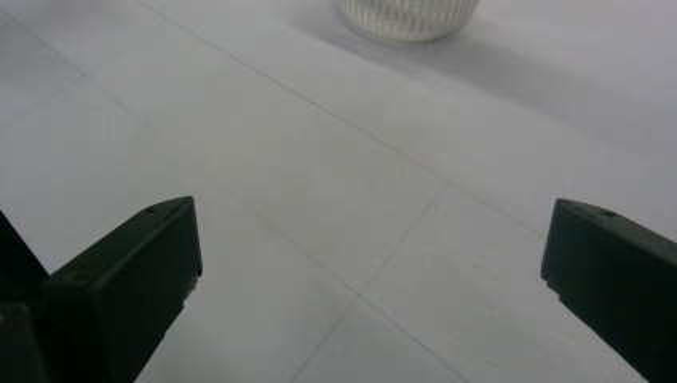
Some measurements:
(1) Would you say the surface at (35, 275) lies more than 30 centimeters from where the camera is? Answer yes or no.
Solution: No
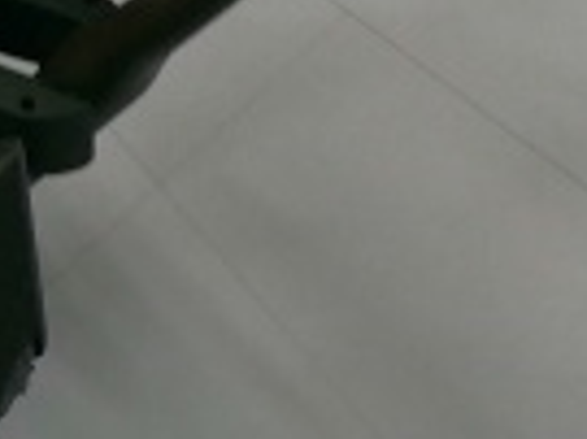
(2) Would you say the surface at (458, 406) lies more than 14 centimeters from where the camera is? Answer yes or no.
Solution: Yes
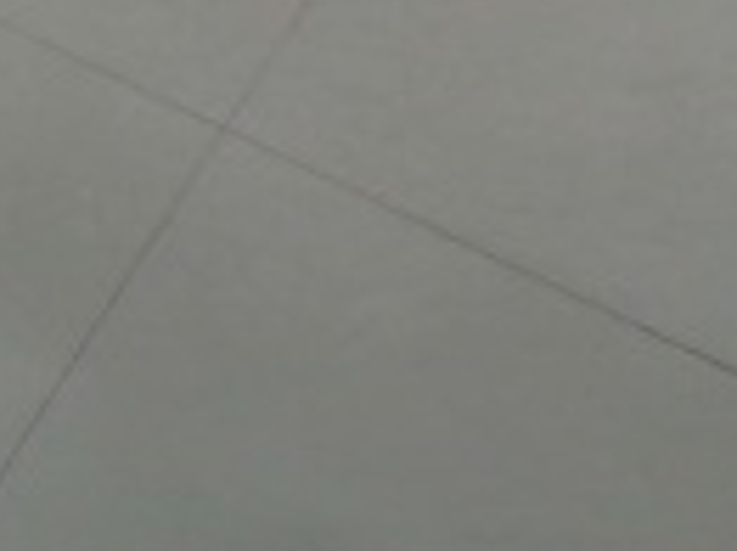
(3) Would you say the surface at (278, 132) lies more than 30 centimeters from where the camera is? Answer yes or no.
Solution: No
